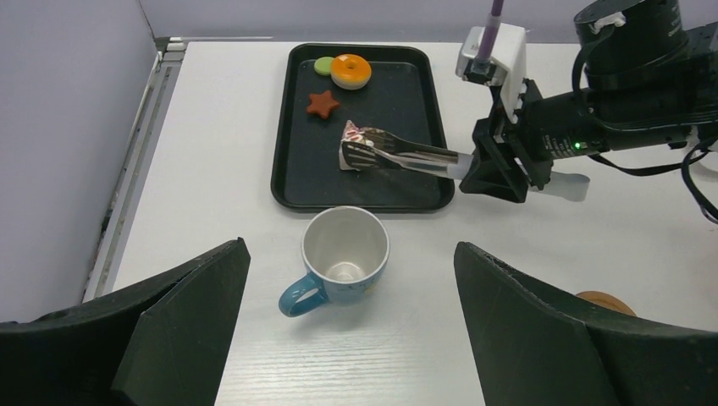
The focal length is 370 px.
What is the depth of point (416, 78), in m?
0.63
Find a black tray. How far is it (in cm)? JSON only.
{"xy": [392, 106], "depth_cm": 59.2}
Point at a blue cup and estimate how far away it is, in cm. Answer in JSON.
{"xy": [345, 238], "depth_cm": 39.6}
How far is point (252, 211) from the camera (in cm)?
47.5
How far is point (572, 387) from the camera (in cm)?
6.7
